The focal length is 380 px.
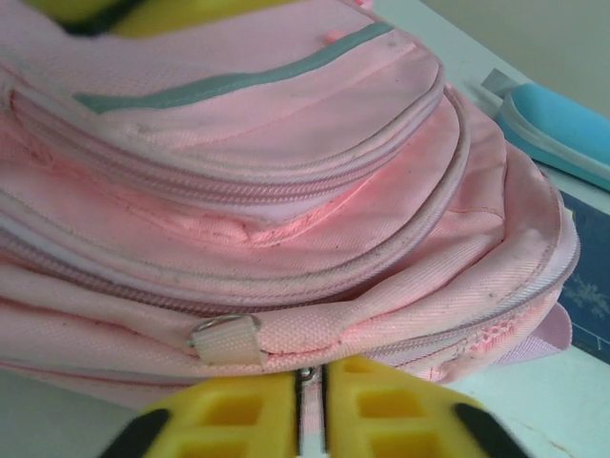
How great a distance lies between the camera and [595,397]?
8.54 inches

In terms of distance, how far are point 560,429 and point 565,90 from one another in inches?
19.28

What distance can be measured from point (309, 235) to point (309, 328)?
0.108 feet

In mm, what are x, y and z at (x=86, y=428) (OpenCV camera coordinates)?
(-78, 71, 132)

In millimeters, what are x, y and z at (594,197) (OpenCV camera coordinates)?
(273, -29, 351)

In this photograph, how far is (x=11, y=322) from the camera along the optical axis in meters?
0.083

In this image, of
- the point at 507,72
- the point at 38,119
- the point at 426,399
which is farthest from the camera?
the point at 507,72

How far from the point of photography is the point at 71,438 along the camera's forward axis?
12.9 cm

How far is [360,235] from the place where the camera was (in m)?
0.108

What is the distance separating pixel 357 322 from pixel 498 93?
40.8 centimetres

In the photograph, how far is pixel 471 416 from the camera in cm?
6.0

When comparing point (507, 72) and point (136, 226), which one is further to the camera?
point (507, 72)

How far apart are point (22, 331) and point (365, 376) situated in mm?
76

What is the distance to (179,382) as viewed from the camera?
8.6 cm

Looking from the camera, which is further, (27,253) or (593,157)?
(593,157)

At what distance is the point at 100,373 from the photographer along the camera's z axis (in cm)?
9.0

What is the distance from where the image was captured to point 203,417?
64 mm
